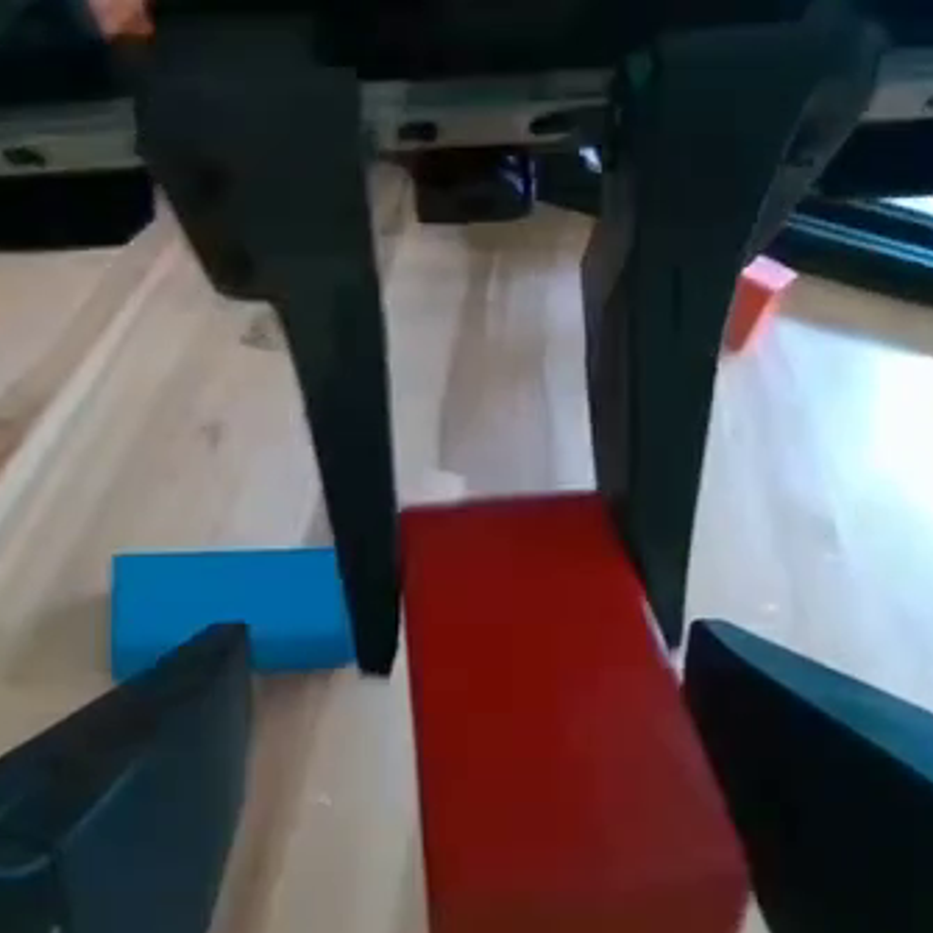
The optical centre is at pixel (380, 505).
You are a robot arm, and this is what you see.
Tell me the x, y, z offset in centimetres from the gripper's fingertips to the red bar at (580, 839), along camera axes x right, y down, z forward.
(0.6, 1.2, -2.5)
